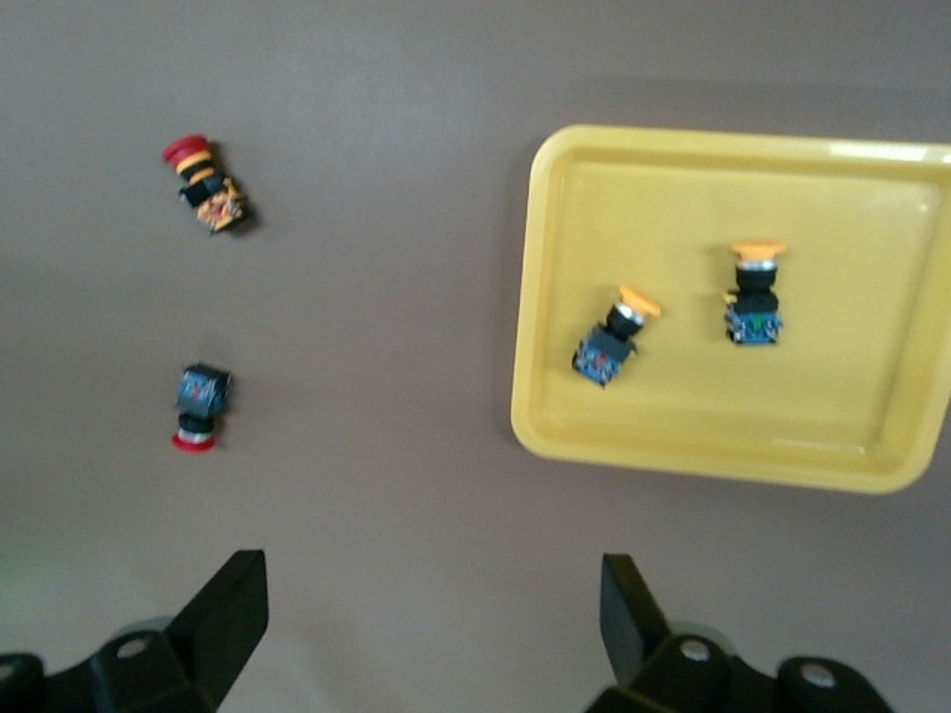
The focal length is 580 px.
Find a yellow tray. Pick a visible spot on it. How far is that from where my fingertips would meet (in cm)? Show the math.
Where the fingertips would meet: pixel (441, 568), depth ≈ 16.4 cm
Yellow tray: pixel (837, 407), depth ≈ 47.5 cm
Forward = object depth - fingertip depth = 47.5 - 16.4 = 31.1 cm
Right of the fingertips ≈ 30.9 cm
Down from the fingertips ≈ -1.9 cm
Distance = √(forward² + right² + down²) = √(31.1² + 30.9² + (-1.9)²) = 43.9 cm
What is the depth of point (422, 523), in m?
0.555
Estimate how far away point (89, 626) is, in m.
0.647
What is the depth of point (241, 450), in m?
0.561
